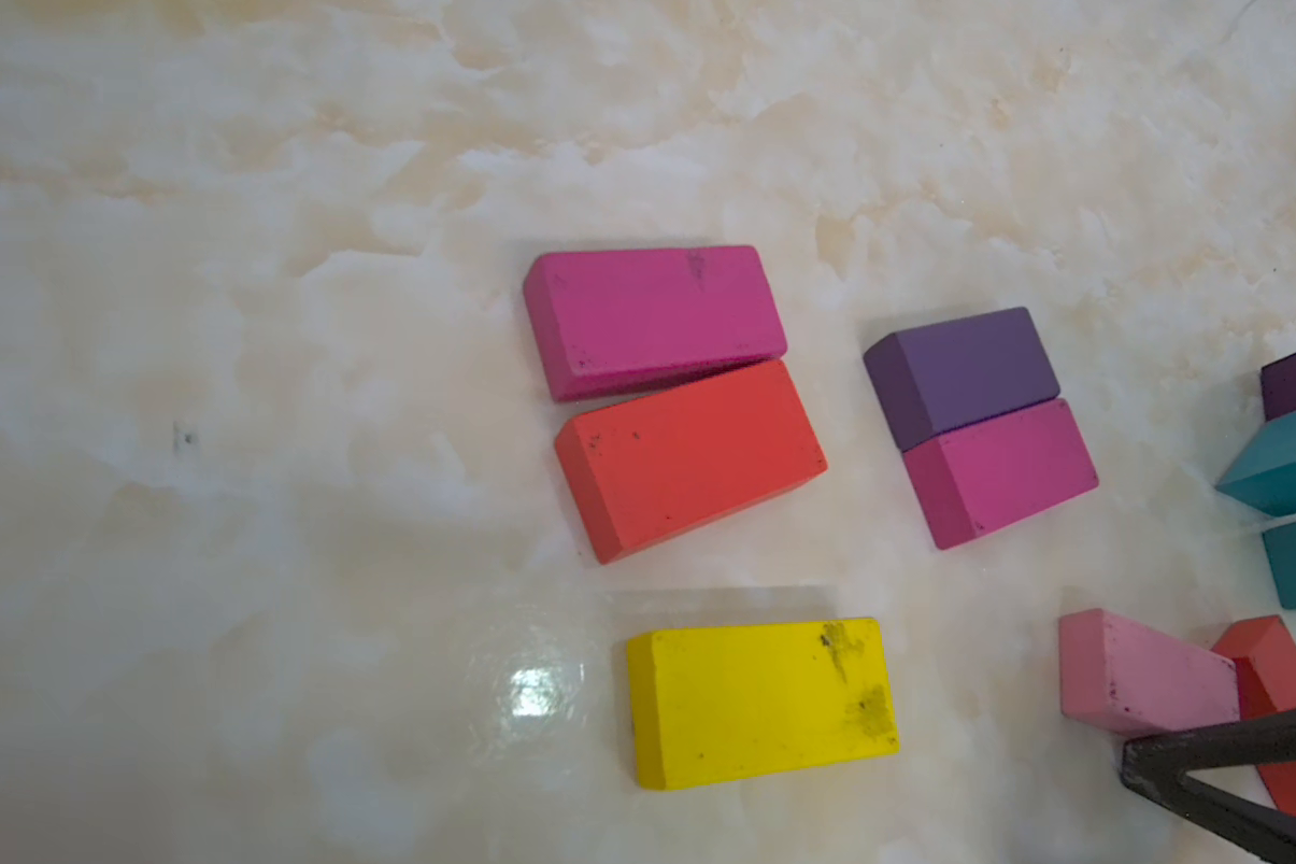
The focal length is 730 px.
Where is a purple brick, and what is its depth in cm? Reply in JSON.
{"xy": [957, 373], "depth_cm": 20.7}
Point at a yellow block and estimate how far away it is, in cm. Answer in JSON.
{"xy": [749, 700], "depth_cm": 15.4}
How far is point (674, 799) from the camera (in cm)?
15.7
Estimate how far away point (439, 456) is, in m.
0.154
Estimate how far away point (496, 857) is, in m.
0.139
